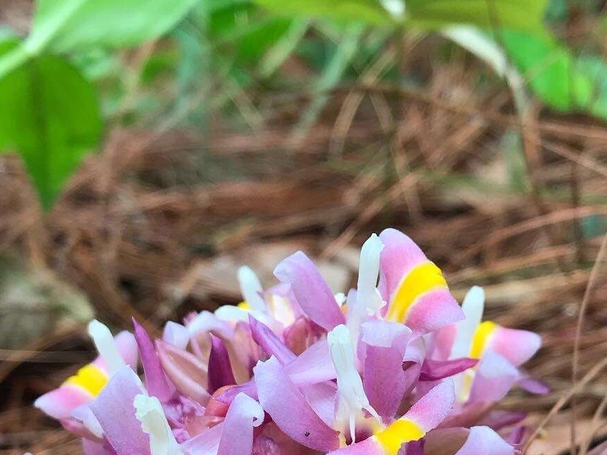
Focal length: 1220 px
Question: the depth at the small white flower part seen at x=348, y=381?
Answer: The estimated depth of the small white flower part seen at x=348, y=381 from the camera is 16.9 centimetres.

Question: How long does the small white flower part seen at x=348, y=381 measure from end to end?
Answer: In real life, the small white flower part seen at x=348, y=381 is about 1.6 centimetres long.

